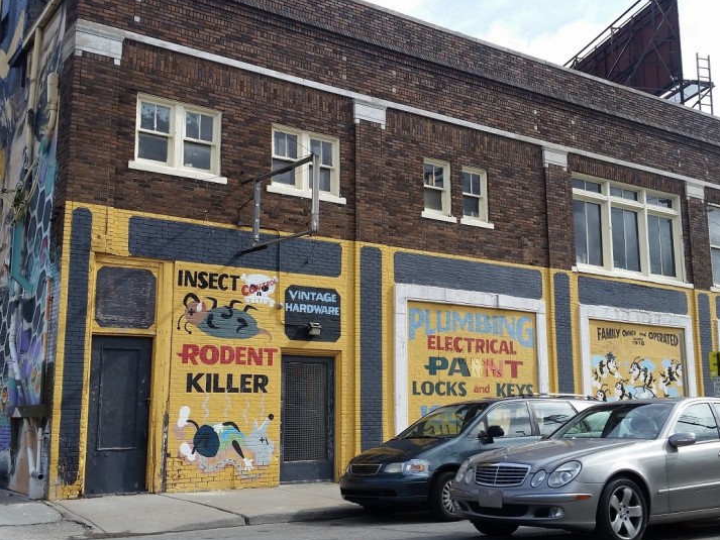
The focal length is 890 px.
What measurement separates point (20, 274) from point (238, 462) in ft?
15.8

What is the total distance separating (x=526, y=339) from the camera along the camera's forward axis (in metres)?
18.1

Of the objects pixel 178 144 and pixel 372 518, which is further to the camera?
pixel 178 144

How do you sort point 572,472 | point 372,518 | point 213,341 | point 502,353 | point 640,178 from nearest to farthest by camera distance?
point 572,472 → point 372,518 → point 213,341 → point 502,353 → point 640,178

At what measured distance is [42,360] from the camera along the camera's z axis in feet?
43.1

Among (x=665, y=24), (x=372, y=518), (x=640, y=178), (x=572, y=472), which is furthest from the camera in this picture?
(x=665, y=24)

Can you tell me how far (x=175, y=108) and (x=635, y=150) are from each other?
37.9 ft

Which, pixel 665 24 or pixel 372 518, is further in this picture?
pixel 665 24

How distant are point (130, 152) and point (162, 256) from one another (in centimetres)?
168

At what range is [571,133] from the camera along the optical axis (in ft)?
64.7

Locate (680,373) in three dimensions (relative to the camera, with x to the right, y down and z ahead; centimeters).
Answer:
(751, 244, 2088)

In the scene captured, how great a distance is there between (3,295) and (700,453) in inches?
469

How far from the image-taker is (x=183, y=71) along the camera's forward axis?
14506 millimetres

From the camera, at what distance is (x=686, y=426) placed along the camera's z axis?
930 cm

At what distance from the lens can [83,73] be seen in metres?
13.5

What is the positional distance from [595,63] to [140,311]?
19462 millimetres

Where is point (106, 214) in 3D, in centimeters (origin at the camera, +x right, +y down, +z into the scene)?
(-379, -83, 1340)

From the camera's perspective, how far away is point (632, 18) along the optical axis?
2631cm

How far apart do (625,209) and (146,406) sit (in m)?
12.5

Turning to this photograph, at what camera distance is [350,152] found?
16.3 metres

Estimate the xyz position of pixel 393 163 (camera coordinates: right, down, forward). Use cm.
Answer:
(63, -201, 1676)

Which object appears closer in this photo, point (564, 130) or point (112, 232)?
point (112, 232)

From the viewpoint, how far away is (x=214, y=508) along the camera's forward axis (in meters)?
11.7
